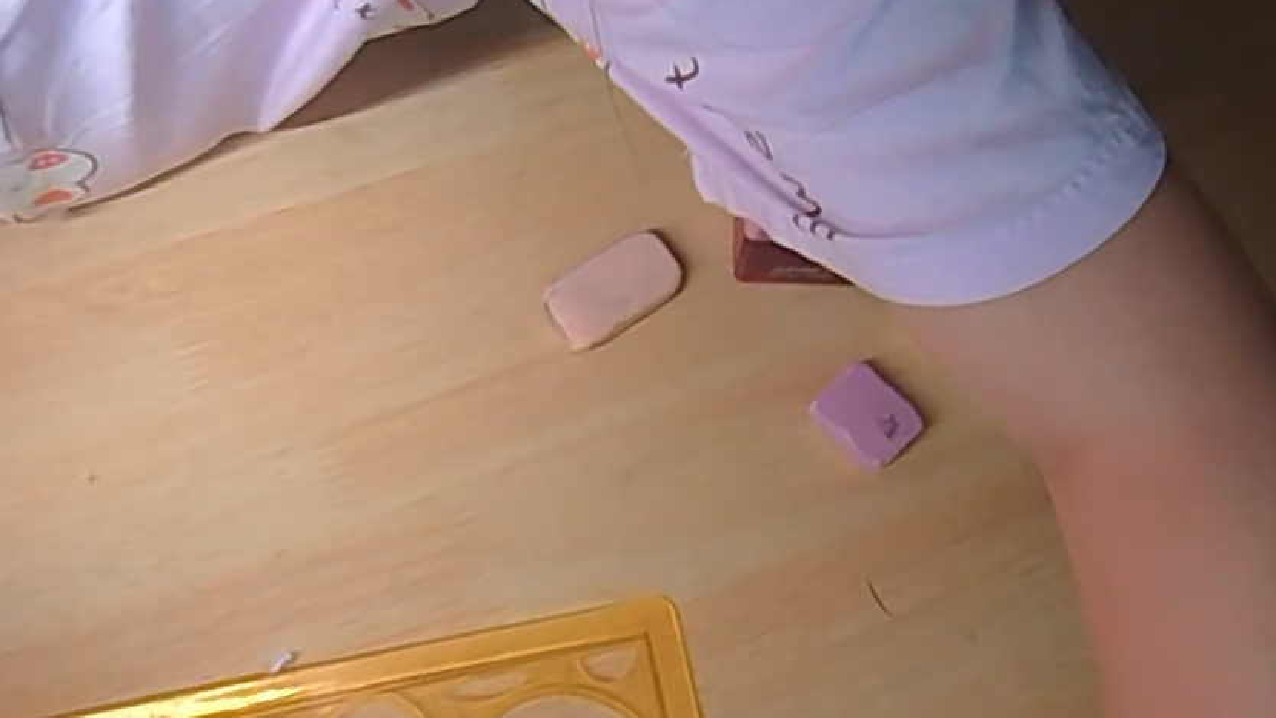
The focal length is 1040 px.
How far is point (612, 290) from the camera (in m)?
0.347
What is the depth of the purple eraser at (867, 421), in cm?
33.5
